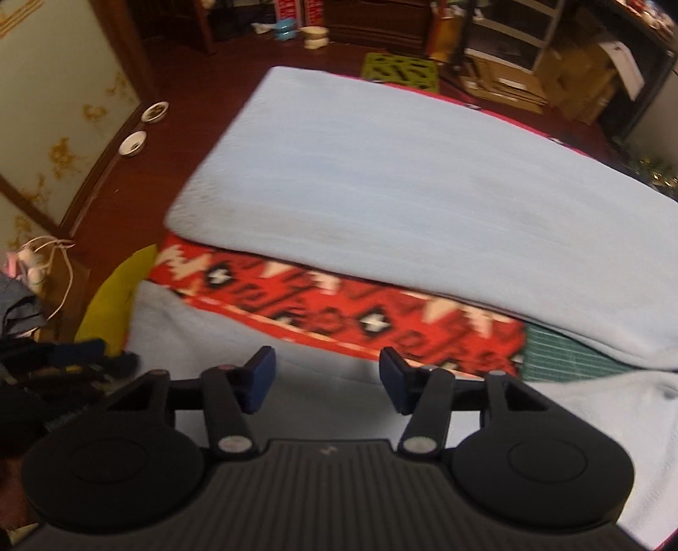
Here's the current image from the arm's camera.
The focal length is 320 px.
> From where the camera stands, is pixel (140, 193) or pixel (220, 225) closer?
(A) pixel (220, 225)
(B) pixel (140, 193)
(A)
> farther from camera: pixel (401, 21) or pixel (347, 180)?
(A) pixel (401, 21)
(B) pixel (347, 180)
(A)
> Depth to pixel (215, 221), please.
(A) 27.1 cm
(B) 59.2 cm
(A)
